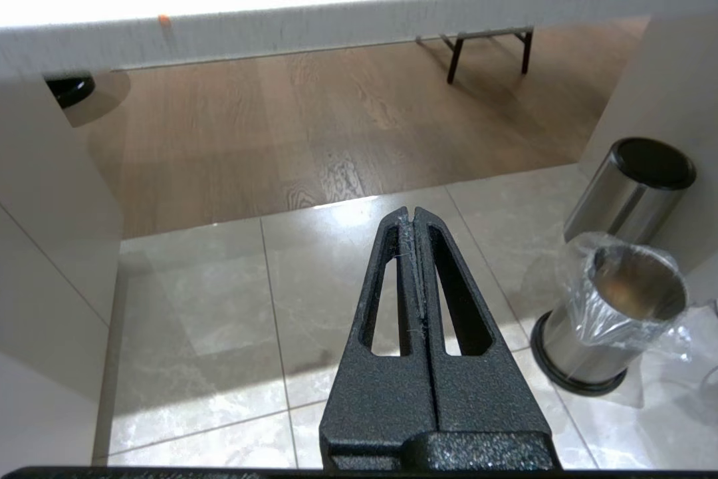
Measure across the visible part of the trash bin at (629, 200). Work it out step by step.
Actual span ≈ 19.7 cm
Edges: (593, 178), (662, 220)
Span in the image = √((662 - 593)² + (220 - 178)²) = 81 px
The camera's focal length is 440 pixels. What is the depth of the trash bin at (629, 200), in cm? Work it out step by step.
Distance from the camera = focal length × actual span / span in the image = 440 × 19.7 / 81 = 107.0 cm
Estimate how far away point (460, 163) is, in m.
1.59
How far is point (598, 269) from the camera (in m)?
0.92
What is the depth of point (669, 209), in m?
1.09
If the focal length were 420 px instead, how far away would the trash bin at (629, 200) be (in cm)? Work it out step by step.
Distance from the camera = focal length × actual span / span in the image = 420 × 19.7 / 81 = 102.1 cm
